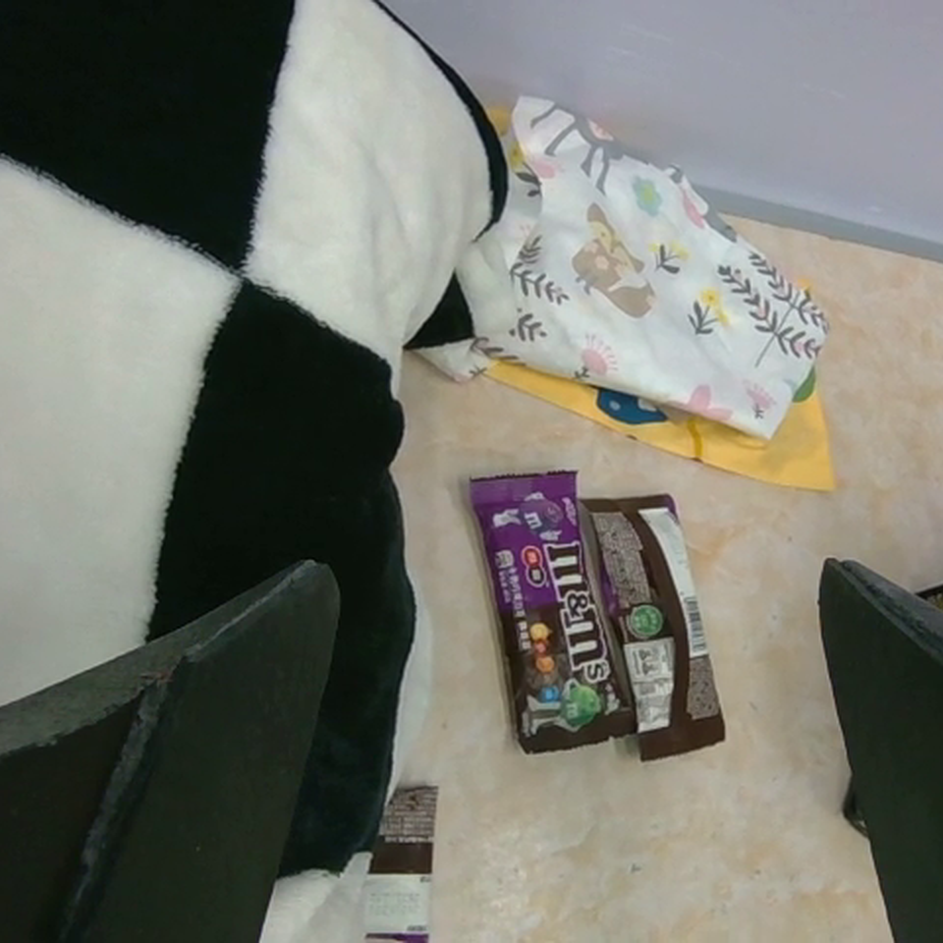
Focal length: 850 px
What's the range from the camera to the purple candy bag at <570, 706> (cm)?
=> 41.2
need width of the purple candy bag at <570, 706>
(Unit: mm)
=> 50
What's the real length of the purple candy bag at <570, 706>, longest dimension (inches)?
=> 5.4
